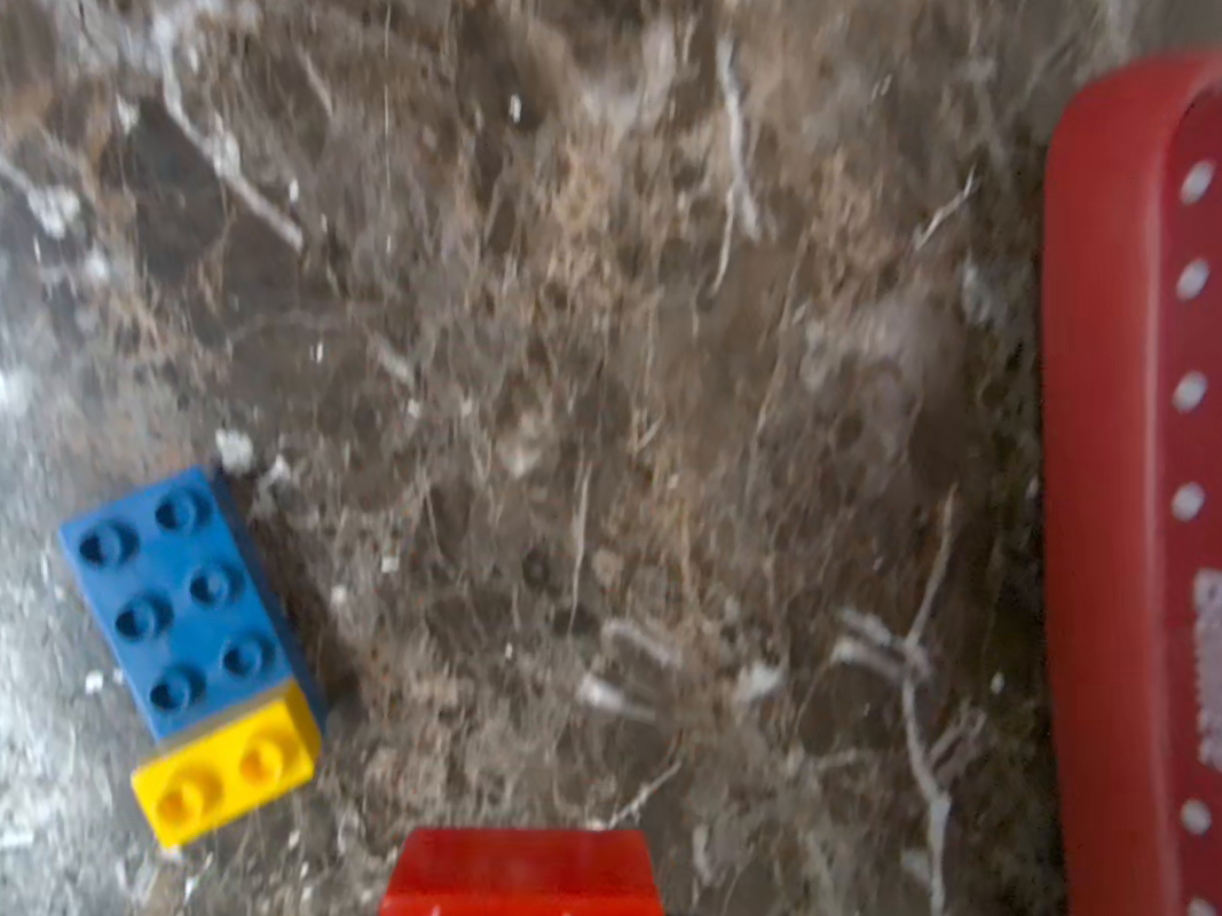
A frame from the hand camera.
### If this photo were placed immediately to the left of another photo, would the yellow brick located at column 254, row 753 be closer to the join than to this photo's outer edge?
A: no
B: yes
A

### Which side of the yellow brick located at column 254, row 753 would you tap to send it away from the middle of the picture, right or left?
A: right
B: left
A

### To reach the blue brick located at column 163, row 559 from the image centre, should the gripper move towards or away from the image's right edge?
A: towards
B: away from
B

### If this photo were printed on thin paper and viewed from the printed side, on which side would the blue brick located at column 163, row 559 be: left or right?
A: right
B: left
B

